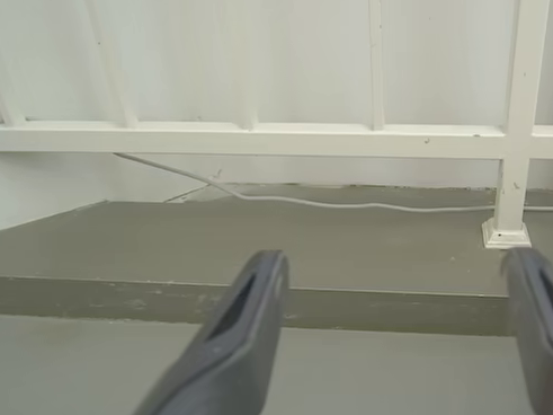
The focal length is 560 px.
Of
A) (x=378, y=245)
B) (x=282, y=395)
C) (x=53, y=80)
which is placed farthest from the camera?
(x=53, y=80)

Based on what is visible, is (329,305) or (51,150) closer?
(329,305)

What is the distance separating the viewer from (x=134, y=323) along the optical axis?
34.78 inches

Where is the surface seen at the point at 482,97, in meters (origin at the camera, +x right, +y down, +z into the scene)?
(0.360, -0.194, 0.929)

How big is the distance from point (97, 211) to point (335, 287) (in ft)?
1.708

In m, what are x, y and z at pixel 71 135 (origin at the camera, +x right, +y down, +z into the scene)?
(-0.311, -0.110, 0.923)

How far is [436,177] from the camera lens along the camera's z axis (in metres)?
1.014

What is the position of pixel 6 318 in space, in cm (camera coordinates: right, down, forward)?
(-41.9, 17.5, 94.3)

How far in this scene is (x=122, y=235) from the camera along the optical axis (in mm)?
992

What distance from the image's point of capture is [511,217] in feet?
2.616

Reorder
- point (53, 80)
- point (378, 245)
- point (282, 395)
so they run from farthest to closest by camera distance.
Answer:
point (53, 80)
point (378, 245)
point (282, 395)

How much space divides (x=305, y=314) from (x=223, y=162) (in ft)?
1.325

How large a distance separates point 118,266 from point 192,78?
37.6 centimetres

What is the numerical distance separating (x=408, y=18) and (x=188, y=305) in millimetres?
576

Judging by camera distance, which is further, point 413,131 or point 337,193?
point 337,193

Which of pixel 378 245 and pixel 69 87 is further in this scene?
pixel 69 87

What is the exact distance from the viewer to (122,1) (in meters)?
0.998

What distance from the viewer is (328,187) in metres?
1.062

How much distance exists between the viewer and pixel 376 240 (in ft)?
2.850

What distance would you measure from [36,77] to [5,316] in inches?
15.30

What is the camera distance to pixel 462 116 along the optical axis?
3.129 feet

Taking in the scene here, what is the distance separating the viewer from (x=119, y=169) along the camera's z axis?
1106 mm

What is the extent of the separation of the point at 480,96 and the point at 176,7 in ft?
1.801
